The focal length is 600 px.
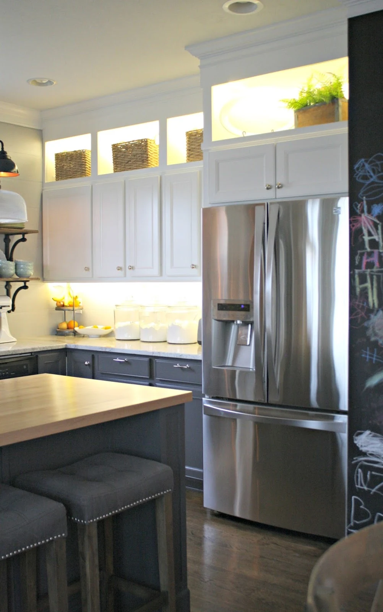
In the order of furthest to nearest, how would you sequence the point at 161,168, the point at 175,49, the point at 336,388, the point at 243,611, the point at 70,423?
the point at 161,168 → the point at 175,49 → the point at 336,388 → the point at 243,611 → the point at 70,423

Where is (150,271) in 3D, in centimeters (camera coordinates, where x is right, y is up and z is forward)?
(-31, 26, 454)

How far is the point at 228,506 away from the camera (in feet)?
11.5

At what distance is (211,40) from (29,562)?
3.02 m

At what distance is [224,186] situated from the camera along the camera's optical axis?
3.63 m

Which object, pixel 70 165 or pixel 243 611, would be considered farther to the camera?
pixel 70 165

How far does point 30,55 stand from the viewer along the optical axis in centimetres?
382

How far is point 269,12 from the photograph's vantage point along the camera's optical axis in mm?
3268

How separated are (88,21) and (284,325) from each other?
2.00 meters

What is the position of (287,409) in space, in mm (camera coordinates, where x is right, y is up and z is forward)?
(520, -564, 3279)

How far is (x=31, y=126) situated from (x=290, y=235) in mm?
2896

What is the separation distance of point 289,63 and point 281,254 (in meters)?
1.15

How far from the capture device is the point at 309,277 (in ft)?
10.4

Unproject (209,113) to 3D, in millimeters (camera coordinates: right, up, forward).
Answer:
(114, 1206, 3789)

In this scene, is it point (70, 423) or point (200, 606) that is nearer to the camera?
point (70, 423)

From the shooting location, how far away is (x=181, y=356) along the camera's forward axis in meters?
3.91

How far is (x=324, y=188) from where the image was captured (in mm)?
3291

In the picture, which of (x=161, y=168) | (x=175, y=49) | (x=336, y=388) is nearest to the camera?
(x=336, y=388)

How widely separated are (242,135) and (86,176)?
1549 millimetres

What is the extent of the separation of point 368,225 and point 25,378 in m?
1.83

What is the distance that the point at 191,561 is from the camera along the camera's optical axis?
2.96m

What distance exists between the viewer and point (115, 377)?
4.30 meters

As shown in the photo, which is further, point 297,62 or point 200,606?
point 297,62
